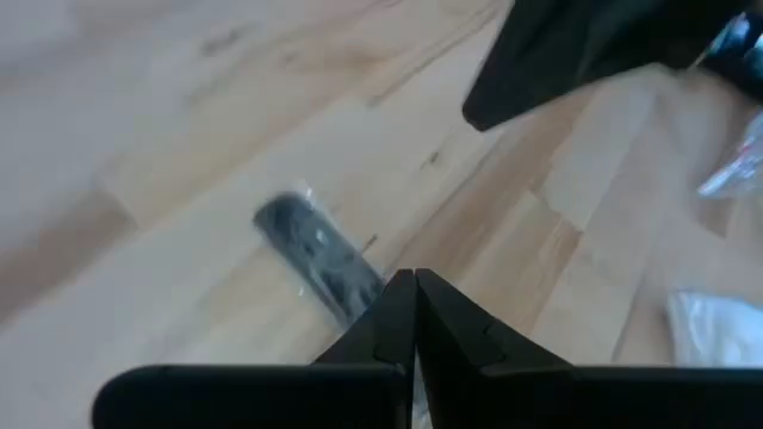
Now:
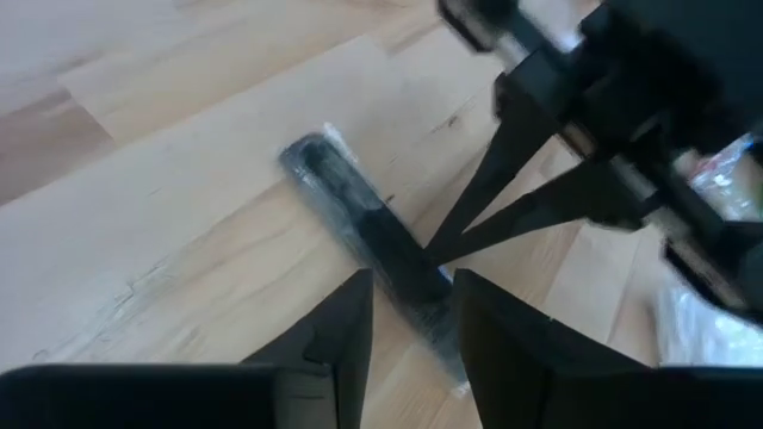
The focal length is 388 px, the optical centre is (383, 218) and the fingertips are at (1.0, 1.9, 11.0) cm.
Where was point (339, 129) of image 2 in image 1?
[311, 185]
